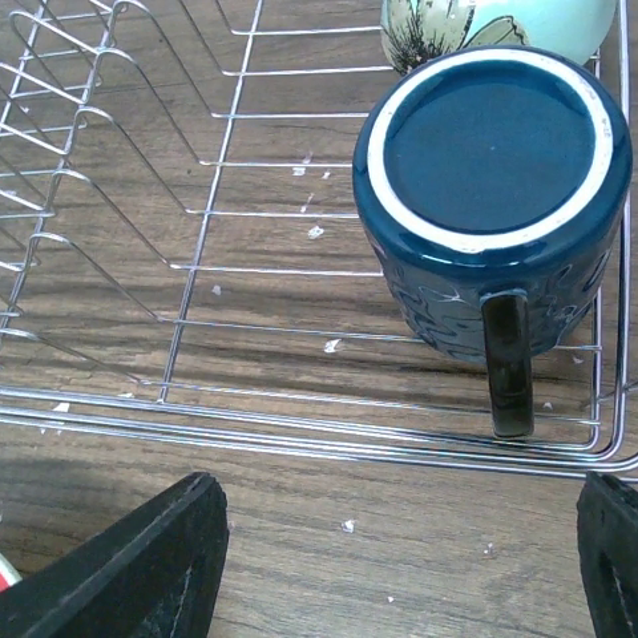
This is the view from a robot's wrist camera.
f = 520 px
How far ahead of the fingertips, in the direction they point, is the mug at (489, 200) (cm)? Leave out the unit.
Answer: 8
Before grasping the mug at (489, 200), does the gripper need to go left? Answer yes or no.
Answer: no
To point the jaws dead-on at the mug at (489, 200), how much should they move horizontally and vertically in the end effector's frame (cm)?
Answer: right by 2 and up by 4
